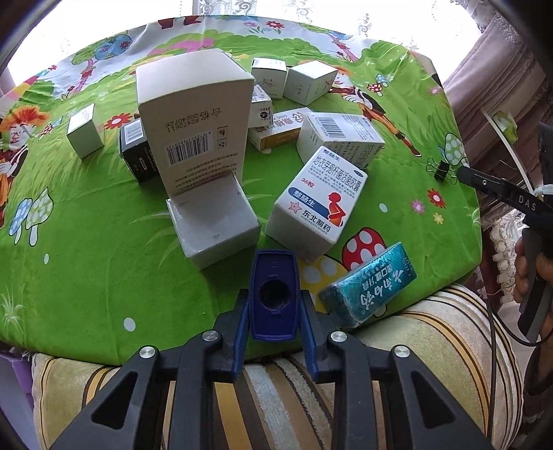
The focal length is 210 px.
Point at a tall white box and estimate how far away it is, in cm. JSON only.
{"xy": [308, 219], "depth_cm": 11.4}
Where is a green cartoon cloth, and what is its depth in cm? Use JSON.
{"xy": [99, 280], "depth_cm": 11.6}
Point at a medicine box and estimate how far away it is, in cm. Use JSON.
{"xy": [348, 135], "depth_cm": 15.1}
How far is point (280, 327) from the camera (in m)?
0.107
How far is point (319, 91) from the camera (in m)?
0.223
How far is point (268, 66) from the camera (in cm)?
18.1
